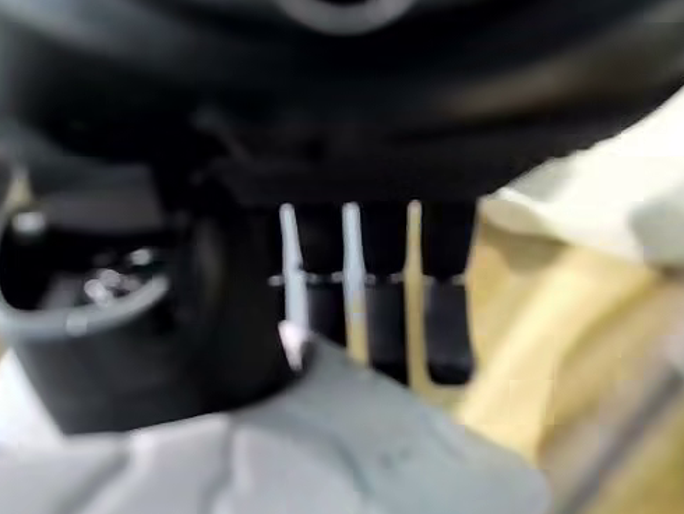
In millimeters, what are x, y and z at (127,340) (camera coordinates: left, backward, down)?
(31, -63, 12)

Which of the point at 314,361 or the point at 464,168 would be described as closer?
the point at 464,168

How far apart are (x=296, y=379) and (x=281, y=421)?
12mm

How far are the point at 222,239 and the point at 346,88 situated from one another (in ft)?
0.108

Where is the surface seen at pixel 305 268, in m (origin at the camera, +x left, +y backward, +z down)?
(0.012, -0.133, 0.004)

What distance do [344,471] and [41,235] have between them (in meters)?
0.062

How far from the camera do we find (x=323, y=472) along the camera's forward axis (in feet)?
0.231

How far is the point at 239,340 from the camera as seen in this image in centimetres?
7.5

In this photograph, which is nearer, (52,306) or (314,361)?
(52,306)

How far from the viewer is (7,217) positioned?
0.218ft

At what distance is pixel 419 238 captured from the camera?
5.06 inches

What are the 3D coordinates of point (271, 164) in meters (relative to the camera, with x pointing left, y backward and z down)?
(0.010, -0.064, -0.014)

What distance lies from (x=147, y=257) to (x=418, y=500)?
63mm

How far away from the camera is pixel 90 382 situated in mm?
65

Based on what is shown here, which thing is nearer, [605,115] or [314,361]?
[605,115]

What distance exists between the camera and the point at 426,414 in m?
0.090

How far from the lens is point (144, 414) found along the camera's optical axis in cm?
7.1

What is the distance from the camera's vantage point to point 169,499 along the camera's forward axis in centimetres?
6.1

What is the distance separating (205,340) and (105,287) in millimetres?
16

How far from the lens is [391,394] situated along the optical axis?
0.301 feet
